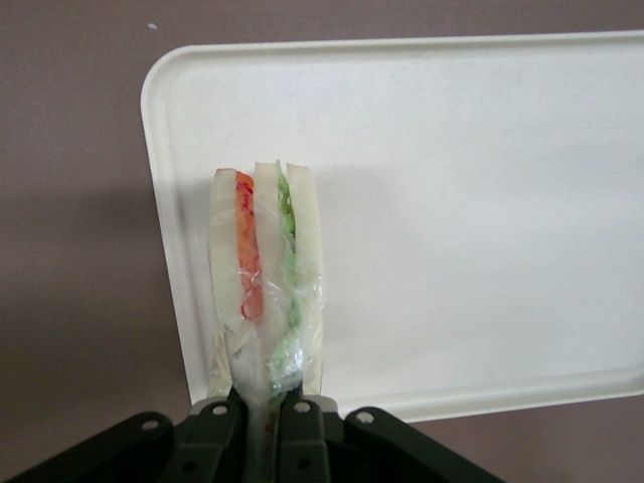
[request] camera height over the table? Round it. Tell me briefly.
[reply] The lens's height over the table is 26 cm.
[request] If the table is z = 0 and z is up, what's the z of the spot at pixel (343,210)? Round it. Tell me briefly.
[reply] Relative to the table, the height of the spot at pixel (343,210) is 0 cm.
